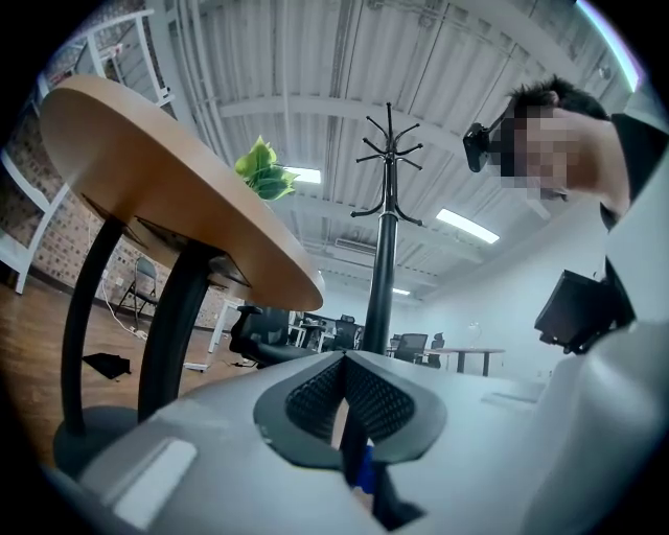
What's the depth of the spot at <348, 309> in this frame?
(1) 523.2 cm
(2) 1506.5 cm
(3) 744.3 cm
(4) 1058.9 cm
1
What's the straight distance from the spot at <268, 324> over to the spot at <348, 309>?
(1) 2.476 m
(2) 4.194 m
2
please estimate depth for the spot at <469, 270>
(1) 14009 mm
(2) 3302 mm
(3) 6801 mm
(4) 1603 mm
2
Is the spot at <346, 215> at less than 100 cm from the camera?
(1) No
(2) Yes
1
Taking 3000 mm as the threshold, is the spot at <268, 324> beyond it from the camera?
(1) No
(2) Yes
1
